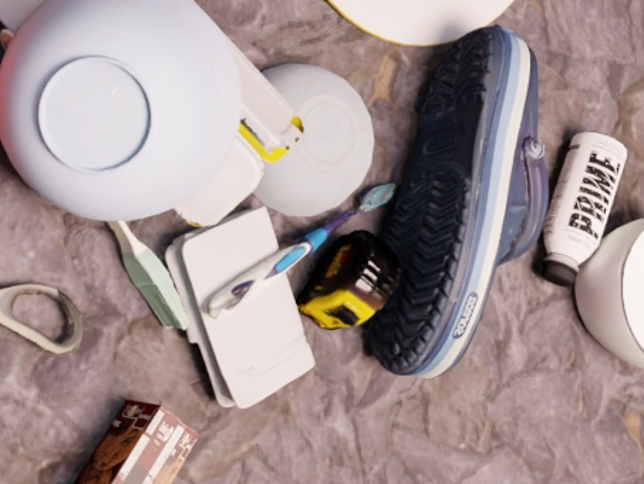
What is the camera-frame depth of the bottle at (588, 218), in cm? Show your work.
Edge pixels: (602, 133), (557, 284)
Physical size across the line of sight ≈ 11.7 cm
Size in pixels = √((602 - 557)² + (284 - 133)²) = 158 px
Focal length ≈ 1300 px
Distance = focal length × physical size / size in pixels = 1300 × 11.7 / 158 = 96.3 cm
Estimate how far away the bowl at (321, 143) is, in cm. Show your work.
Edge pixels: (308, 64), (308, 219)
Physical size across the line of sight ≈ 10.5 cm
Size in pixels = 219 - 64 = 155 px
Distance = focal length × physical size / size in pixels = 1300 × 10.5 / 155 = 88.1 cm
